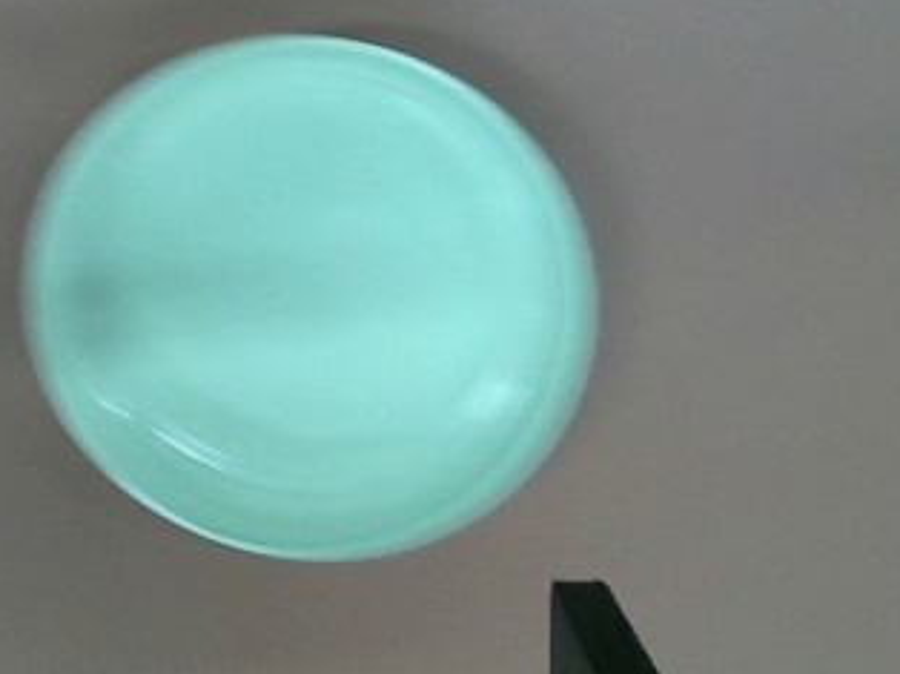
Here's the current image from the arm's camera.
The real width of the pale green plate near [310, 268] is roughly 20.3 centimeters.
